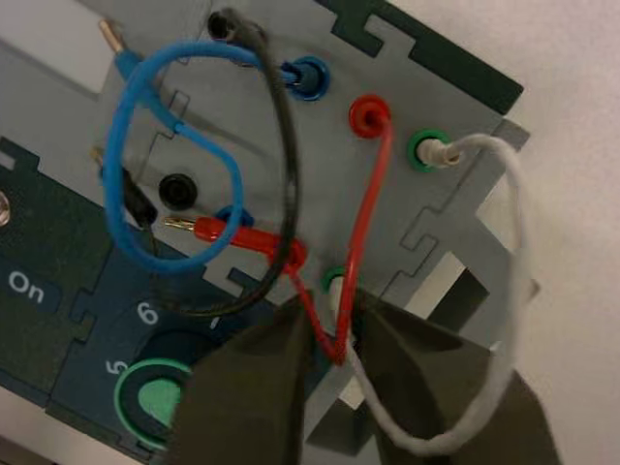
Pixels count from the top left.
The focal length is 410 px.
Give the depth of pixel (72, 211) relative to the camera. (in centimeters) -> 16
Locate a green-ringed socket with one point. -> (424, 151)
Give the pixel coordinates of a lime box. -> Lime box not visible
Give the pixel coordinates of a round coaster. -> Round coaster not found
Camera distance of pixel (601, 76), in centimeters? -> 20
